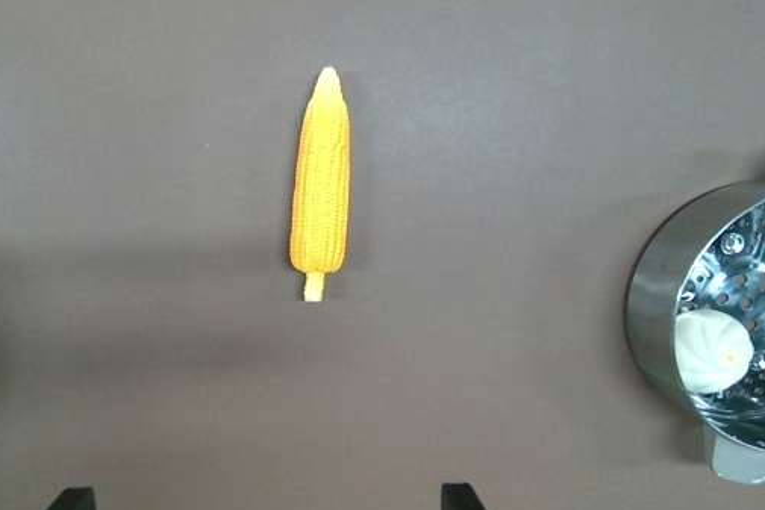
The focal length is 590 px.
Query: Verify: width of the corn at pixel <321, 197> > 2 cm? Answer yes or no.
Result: yes
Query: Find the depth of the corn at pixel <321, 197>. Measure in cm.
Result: Roughly 50.7 cm.
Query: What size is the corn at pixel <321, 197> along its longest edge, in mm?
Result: Around 208 mm, longest side.
